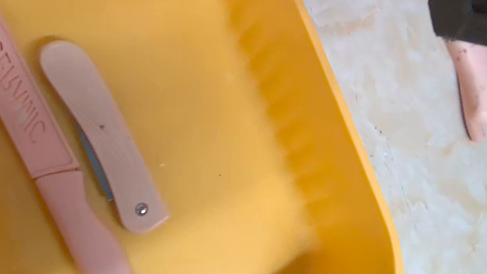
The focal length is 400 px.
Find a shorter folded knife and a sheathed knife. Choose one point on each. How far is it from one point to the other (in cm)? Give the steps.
Shorter folded knife: at (102, 128), depth ≈ 20.1 cm
Sheathed knife: at (22, 110), depth ≈ 18.7 cm
Gap across the image ≈ 3.2 cm
Depth gap = 20.1 - 18.7 = 1.4 cm
Total distance = sqrt(gap across the image^2 + depth gap^2) = sqrt(3.2^2 + 1.4^2) = 3.5 cm
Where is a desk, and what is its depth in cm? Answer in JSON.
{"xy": [435, 246], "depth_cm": 30.8}
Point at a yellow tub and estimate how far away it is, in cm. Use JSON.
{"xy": [281, 146], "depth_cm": 25.2}
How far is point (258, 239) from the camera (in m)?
0.23
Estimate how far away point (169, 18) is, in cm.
24.4
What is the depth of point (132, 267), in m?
0.20
